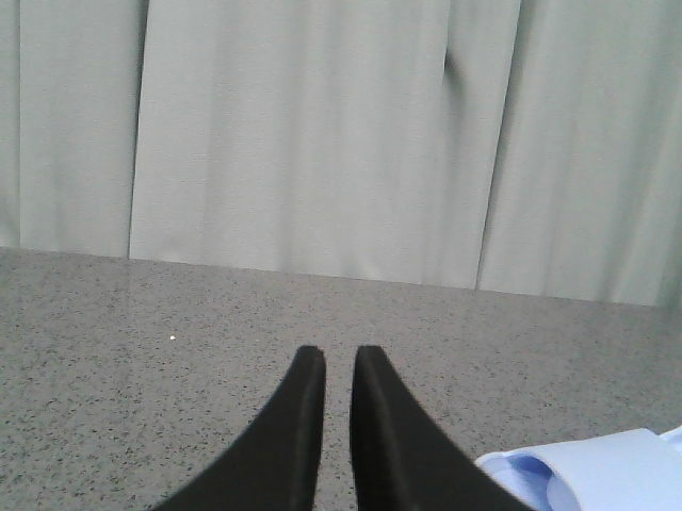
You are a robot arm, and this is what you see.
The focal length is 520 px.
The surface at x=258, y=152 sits 24in from the camera.
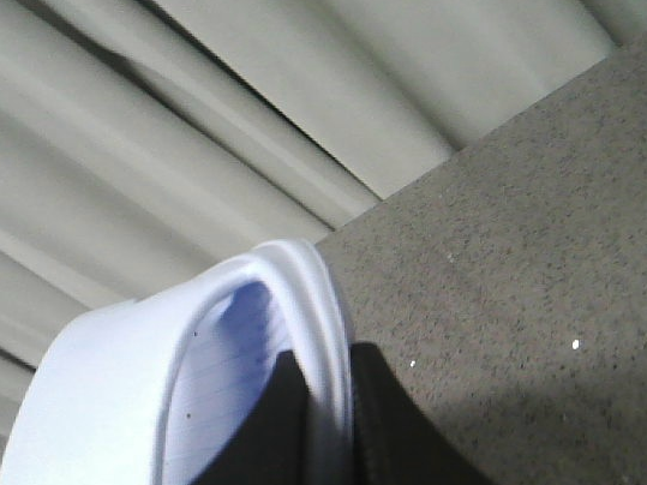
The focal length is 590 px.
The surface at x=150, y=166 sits 25in from the camera.
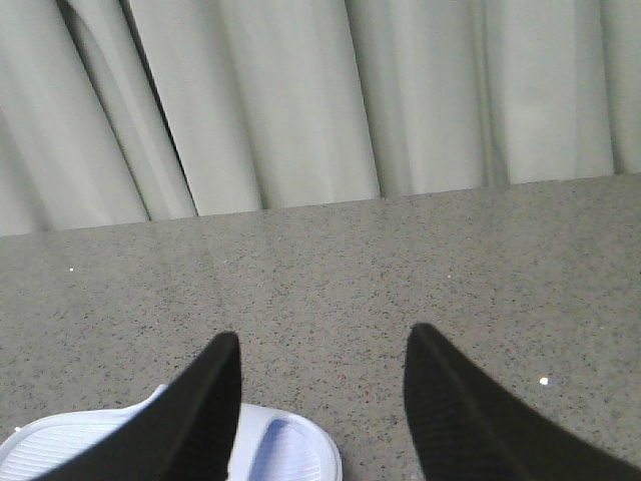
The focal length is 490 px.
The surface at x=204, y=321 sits 19in from the camera.
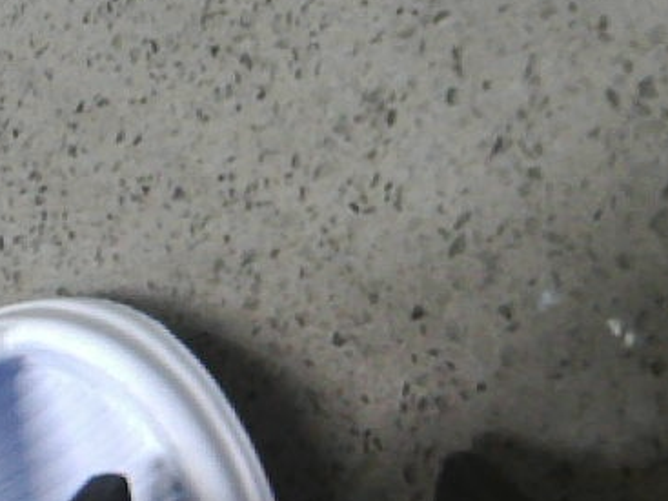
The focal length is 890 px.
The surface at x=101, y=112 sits 7in from the camera.
